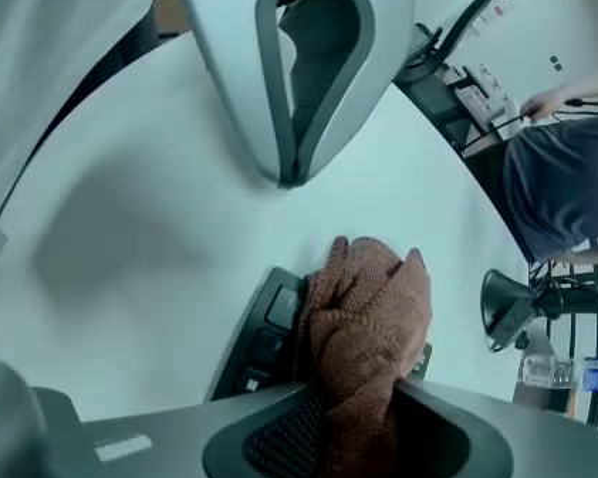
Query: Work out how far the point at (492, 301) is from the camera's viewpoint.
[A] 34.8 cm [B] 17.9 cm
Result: [B]
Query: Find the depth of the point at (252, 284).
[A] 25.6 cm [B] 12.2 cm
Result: [B]
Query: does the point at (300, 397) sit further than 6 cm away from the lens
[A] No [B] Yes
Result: [B]
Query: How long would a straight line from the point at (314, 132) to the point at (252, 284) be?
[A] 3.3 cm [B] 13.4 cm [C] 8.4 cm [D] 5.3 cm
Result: [C]
